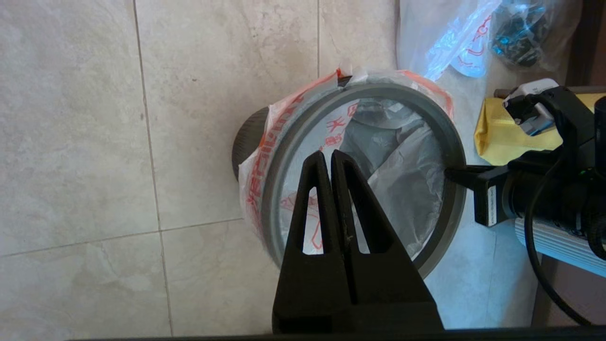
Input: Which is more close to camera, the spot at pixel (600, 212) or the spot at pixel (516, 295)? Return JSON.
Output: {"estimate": "spot at pixel (600, 212)"}
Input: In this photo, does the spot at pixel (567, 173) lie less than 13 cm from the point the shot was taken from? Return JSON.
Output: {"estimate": false}
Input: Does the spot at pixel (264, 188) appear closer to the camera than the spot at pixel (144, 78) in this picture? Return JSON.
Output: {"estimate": true}
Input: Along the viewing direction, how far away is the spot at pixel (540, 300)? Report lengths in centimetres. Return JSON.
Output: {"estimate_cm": 106.9}
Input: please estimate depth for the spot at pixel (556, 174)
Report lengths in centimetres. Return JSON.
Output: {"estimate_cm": 24.7}
